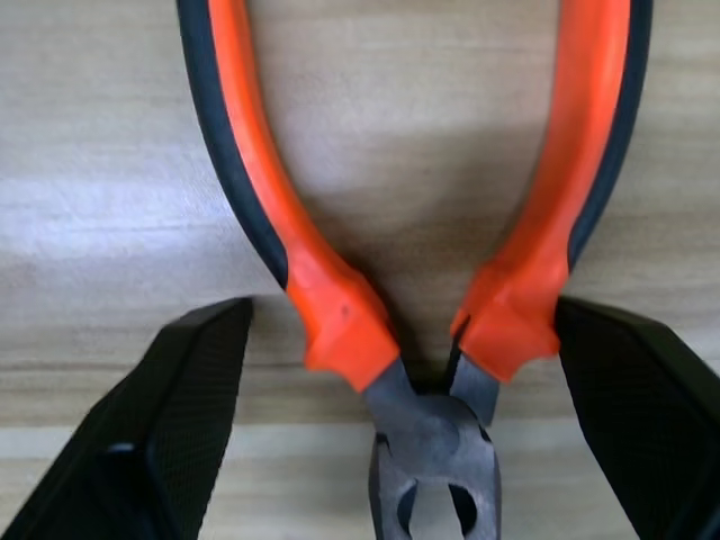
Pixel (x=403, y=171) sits 9.6 cm from the camera.
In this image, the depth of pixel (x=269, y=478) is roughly 11.4 cm.
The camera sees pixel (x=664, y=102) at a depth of 9.5 cm.
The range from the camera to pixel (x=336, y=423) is 10.9 cm.
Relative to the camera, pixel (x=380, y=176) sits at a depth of 9.6 cm.
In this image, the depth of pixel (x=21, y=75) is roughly 9.4 cm.
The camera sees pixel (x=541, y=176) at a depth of 9.2 cm.
